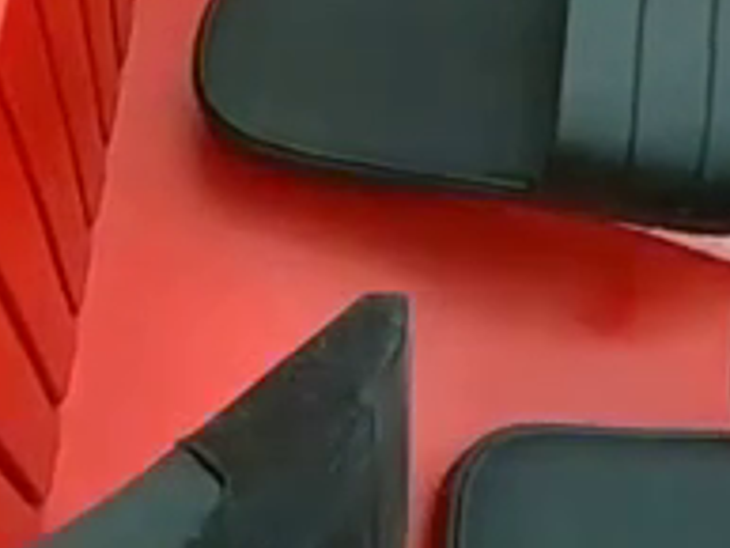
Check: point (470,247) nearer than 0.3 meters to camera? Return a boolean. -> False
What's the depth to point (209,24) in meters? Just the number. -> 0.429
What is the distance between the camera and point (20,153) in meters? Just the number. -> 0.297
